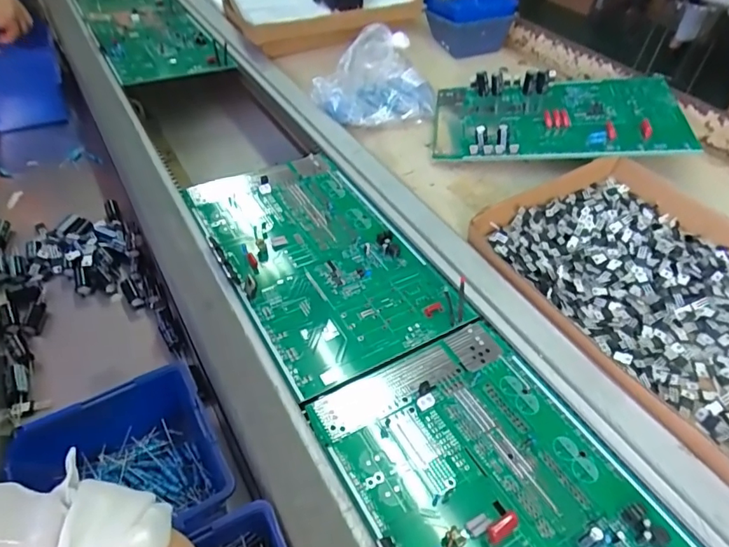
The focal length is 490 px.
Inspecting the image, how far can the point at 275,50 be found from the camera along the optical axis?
3.064 feet

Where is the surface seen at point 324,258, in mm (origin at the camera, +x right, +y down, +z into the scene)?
(-42, -15, 503)

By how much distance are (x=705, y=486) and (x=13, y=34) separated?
3.650ft

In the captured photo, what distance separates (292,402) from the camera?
14.95 inches

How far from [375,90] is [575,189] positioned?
1.031 feet

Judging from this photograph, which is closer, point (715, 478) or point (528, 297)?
point (715, 478)

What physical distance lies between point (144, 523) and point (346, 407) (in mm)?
182

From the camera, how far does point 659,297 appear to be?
0.461 meters

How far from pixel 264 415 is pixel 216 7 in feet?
3.356

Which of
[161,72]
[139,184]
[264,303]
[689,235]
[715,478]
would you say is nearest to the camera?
[715,478]

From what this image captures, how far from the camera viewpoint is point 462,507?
333 mm

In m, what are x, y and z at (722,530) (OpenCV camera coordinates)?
(0.238, 0.170, 0.323)

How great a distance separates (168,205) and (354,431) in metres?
0.322

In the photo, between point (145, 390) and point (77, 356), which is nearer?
point (145, 390)

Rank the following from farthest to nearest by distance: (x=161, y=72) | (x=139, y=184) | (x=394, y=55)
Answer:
(x=161, y=72)
(x=394, y=55)
(x=139, y=184)

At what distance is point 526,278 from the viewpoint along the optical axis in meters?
0.474

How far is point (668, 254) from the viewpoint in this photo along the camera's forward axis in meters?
0.482

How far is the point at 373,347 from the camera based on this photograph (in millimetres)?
425

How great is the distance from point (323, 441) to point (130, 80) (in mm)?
734

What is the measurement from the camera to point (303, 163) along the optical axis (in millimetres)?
630

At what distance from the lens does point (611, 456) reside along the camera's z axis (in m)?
0.368

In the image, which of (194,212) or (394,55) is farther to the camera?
(394,55)

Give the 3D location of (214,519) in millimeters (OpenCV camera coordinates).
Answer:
(-93, 153, 302)
